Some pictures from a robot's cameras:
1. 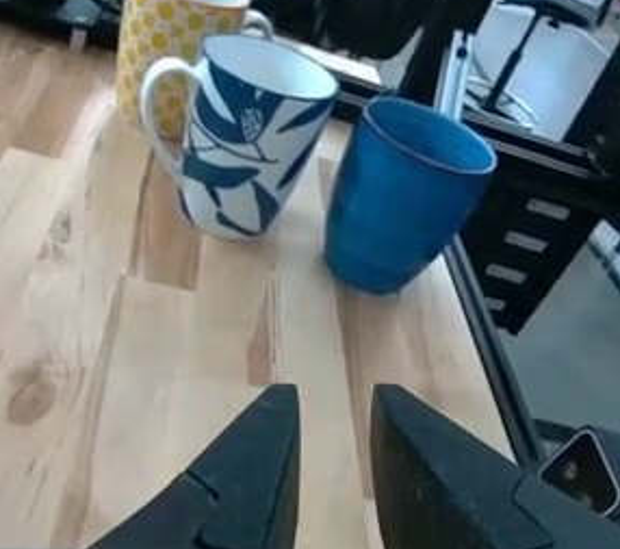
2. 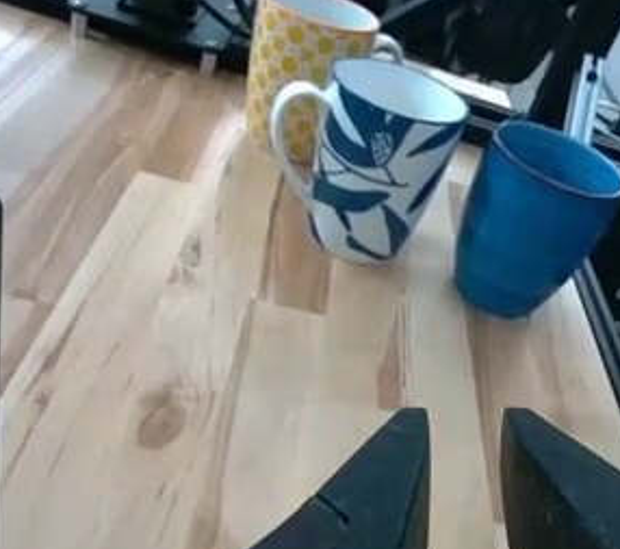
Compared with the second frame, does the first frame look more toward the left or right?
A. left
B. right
B.
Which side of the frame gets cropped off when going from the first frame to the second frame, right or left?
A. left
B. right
B.
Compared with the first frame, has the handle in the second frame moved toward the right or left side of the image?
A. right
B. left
A.
